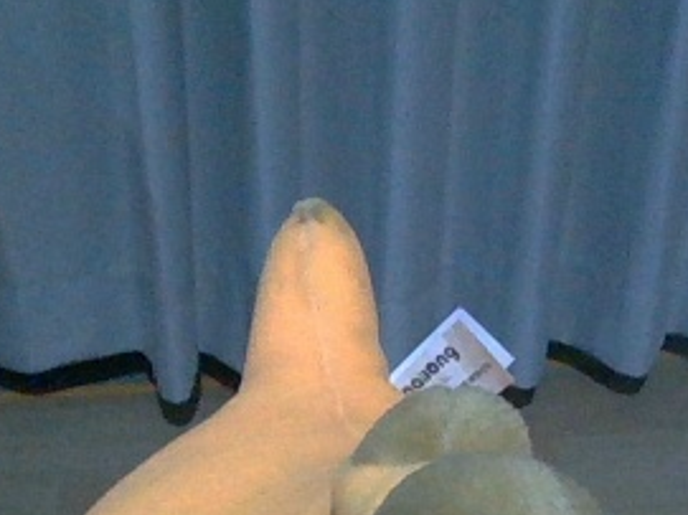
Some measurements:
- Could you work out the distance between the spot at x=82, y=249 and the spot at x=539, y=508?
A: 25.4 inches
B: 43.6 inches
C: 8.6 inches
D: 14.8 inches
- B: 43.6 inches
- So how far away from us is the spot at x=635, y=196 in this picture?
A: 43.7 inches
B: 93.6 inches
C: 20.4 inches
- A: 43.7 inches
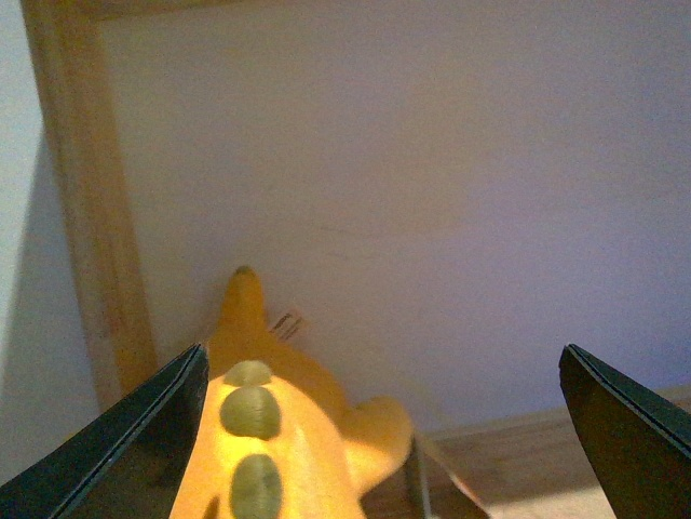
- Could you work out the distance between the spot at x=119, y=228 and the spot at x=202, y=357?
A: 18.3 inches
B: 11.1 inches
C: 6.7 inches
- B: 11.1 inches
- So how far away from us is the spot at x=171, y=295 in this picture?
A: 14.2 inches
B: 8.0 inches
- A: 14.2 inches
